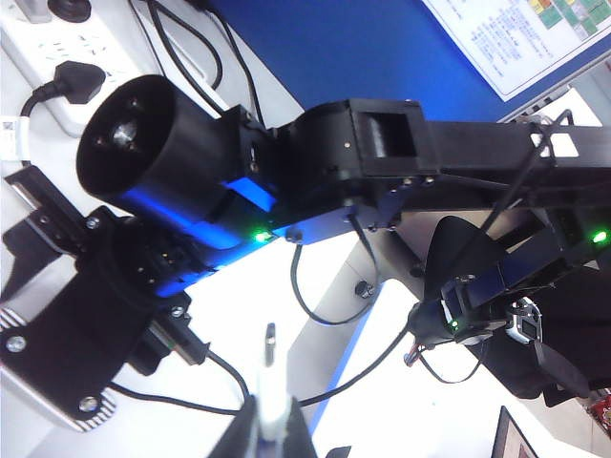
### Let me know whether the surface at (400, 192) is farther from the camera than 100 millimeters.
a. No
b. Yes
b.

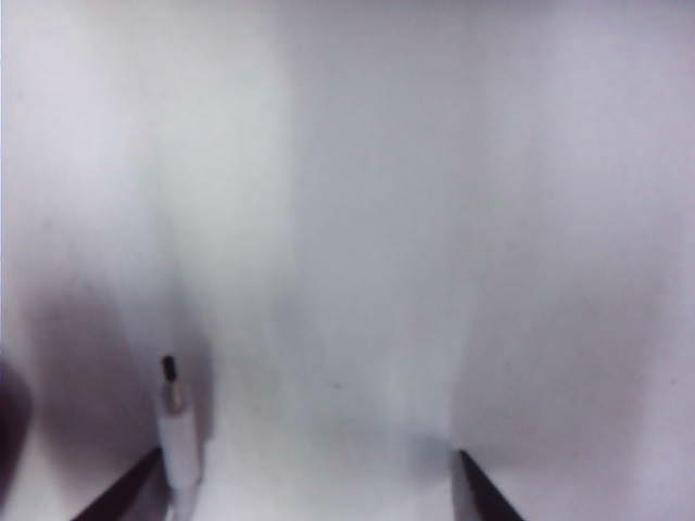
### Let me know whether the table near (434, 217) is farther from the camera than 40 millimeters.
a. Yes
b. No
a.

